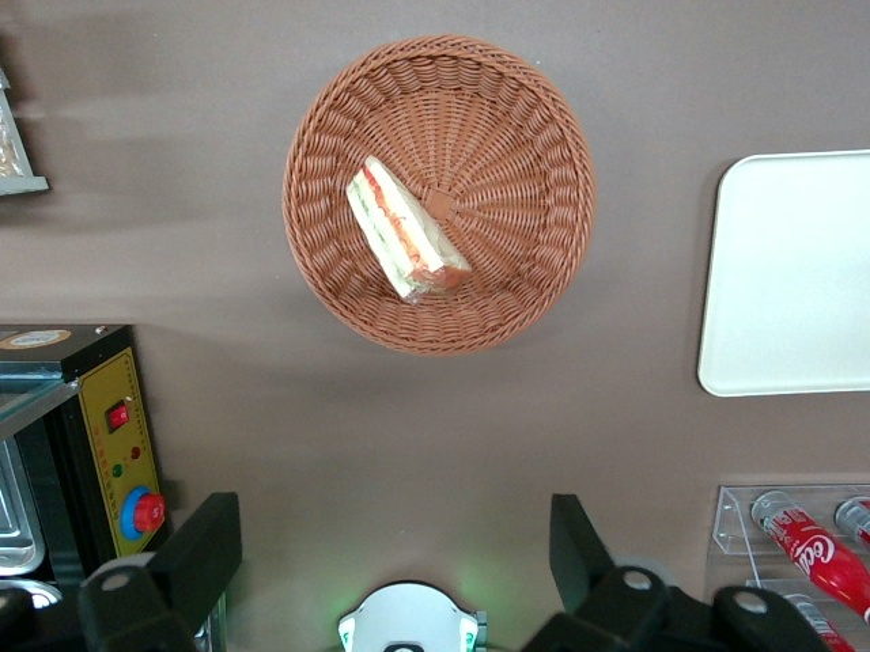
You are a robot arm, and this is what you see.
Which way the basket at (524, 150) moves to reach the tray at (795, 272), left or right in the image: right.
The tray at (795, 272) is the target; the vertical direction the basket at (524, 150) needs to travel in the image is down.
